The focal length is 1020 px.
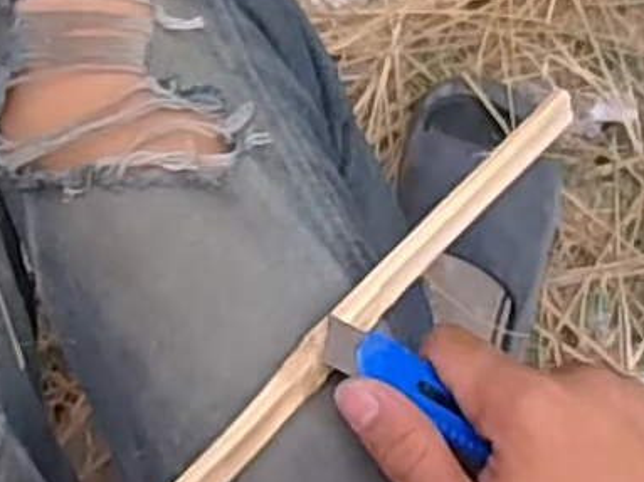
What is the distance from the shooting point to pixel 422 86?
0.820 meters

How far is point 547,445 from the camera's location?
339 mm

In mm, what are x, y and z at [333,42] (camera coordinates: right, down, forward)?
(7, -157, 795)

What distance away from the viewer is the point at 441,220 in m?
0.374

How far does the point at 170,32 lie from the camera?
349mm

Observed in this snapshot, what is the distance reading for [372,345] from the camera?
364 mm

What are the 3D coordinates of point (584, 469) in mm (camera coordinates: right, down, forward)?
(81, 71, 338)

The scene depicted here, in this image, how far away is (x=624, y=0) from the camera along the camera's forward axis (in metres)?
0.845

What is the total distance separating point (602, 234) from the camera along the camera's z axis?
816 millimetres

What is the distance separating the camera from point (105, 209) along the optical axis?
13.90 inches

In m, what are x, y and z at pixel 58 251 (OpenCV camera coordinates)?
(-0.098, 0.003, 0.368)

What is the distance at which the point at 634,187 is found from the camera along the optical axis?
2.685 feet
